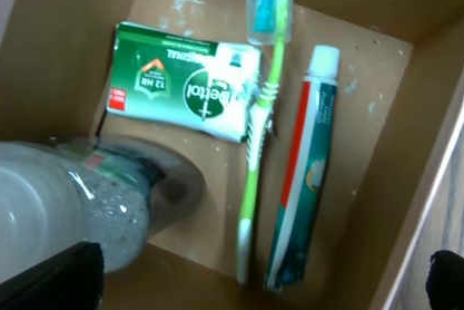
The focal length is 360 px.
Input: To bring the toothpaste tube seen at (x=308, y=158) into the middle of the view after focusing on the bottle seen at (x=36, y=197), should I tell the operator to pan right or left?
Output: right
Input: Consider two claims. First: the bottle seen at (x=36, y=197) is farther from the lens than the toothpaste tube. Second: the toothpaste tube is farther from the lens than the bottle seen at (x=36, y=197). Which one is correct, the first claim or the second claim?
Output: the second claim
Input: Trimming a strip off just one side edge, which side, left or right, would you crop to cut out the toothpaste tube but keep the bottle seen at (x=36, y=197)?
Output: right
